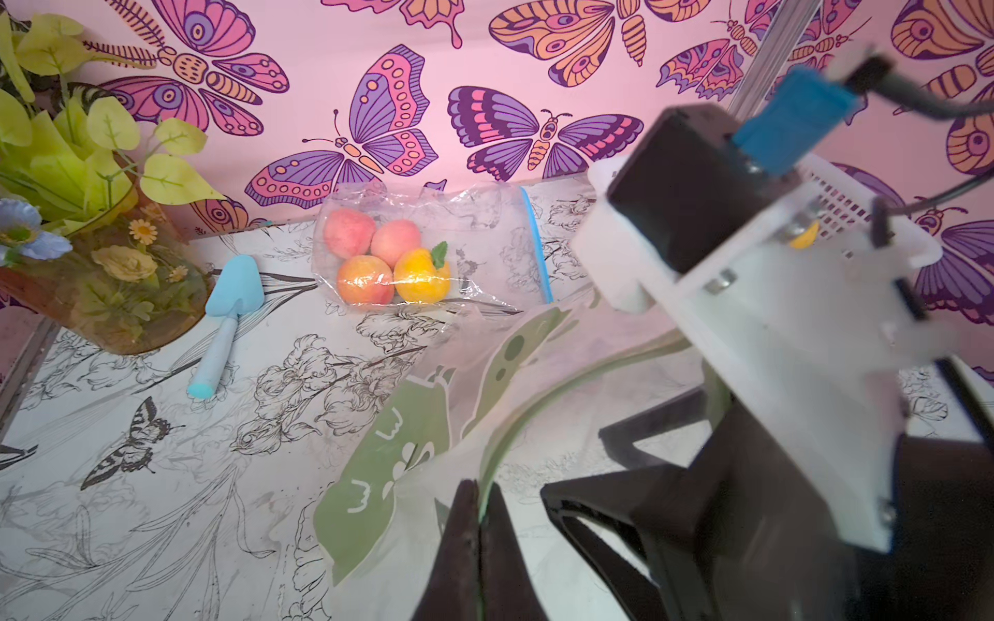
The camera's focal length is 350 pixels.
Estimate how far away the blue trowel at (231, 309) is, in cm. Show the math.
True span ~ 18.3 cm
Edges: (190, 396), (254, 261)
Apparent span = sqrt((254 - 190)**2 + (396 - 261)**2) = 149 px
Distance from the camera = focal length * true span / apparent span = 350 * 18.3 / 149 = 43.0 cm
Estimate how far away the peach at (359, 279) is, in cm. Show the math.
True span ~ 6.6 cm
Edges: (336, 279), (392, 280)
Apparent span = sqrt((392 - 336)**2 + (280 - 279)**2) = 56 px
Distance from the camera = focal length * true span / apparent span = 350 * 6.6 / 56 = 41.2 cm
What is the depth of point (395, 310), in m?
0.468
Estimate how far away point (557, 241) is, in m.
0.556
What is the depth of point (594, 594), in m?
0.300
